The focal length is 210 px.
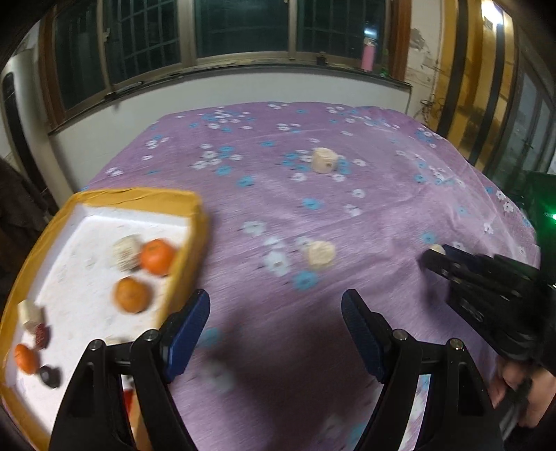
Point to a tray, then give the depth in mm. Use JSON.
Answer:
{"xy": [139, 198], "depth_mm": 203}

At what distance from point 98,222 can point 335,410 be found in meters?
0.327

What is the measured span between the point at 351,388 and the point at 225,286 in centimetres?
12.8

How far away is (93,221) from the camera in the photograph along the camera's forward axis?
214 millimetres

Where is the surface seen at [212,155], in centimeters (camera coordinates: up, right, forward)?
(13.2, -10.5, 32.8)

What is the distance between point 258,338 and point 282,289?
45 mm

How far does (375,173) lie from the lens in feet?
0.954

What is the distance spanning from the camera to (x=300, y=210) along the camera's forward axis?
233 mm

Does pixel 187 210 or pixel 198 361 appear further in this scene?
pixel 187 210

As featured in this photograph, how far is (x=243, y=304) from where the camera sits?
0.161 meters

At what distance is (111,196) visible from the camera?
0.204 meters

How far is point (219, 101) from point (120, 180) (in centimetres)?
99.4

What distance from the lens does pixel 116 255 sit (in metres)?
0.153

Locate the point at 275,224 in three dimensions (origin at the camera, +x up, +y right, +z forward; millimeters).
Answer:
(11, -1, 218)

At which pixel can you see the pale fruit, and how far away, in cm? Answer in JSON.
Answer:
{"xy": [437, 248], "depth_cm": 15.9}

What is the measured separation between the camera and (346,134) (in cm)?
39.3

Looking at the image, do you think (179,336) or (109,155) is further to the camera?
(109,155)

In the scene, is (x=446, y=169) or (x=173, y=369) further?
(x=446, y=169)

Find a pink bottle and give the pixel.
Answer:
(368, 56)

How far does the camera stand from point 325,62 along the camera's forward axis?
2.826 ft
